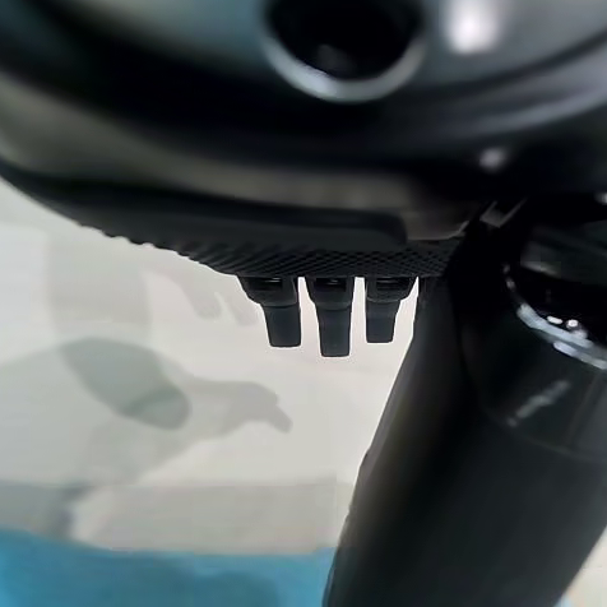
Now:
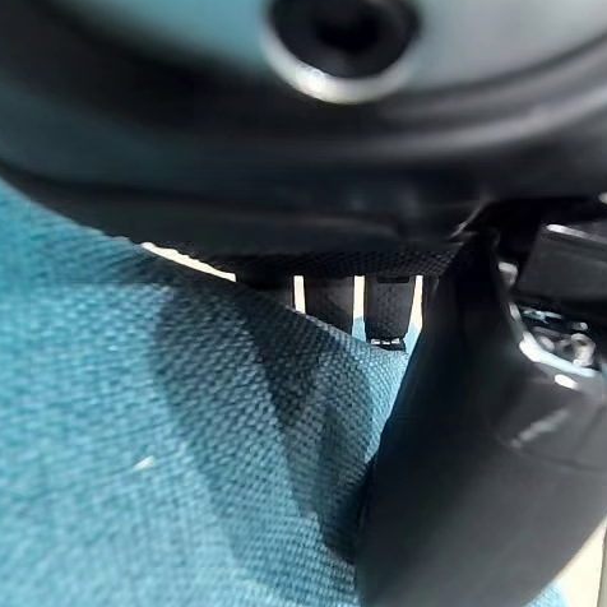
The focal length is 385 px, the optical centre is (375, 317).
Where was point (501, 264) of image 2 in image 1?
moved
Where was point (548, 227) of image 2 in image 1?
moved
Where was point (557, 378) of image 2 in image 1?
moved
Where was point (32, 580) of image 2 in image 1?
out of view
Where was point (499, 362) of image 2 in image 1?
on the gripper
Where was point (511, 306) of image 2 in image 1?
on the gripper
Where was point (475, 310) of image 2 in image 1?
on the gripper
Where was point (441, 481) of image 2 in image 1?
on the gripper
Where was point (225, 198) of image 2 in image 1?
on the gripper
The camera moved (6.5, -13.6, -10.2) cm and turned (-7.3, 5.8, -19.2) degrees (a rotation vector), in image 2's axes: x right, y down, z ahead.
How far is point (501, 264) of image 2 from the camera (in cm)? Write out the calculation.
Match in image 1: it moved, so can't triangulate
Depth by eye ~ 6.5 cm
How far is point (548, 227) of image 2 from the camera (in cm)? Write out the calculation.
Match in image 1: it moved, so can't triangulate
Depth by eye ~ 6.0 cm
